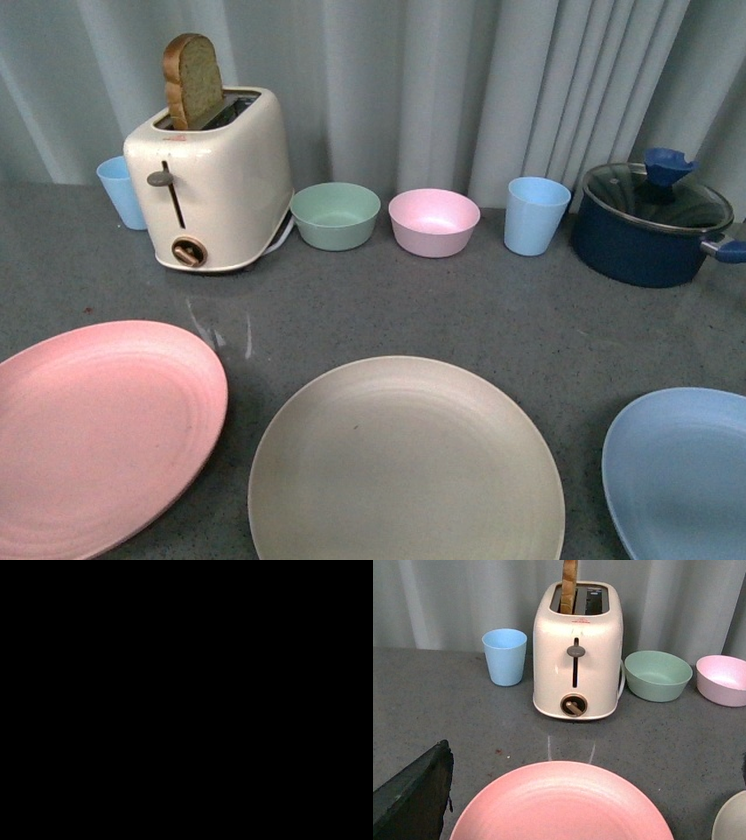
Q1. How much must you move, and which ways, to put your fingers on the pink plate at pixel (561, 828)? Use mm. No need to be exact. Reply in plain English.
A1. Approximately 13 mm to the left, 278 mm down and 185 mm forward.

